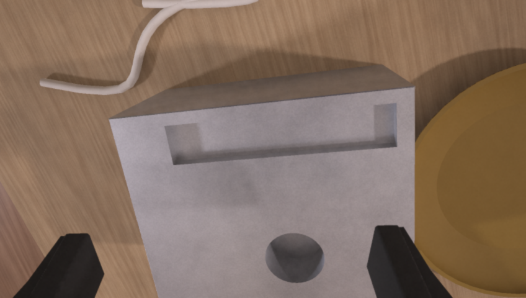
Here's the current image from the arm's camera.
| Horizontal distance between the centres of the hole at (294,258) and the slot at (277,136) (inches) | 2.7 inches |
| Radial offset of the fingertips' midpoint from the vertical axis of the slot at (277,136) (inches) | 1.3 inches |
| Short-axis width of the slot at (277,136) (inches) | 0.8 inches |
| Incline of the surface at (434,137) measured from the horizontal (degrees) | 27° |
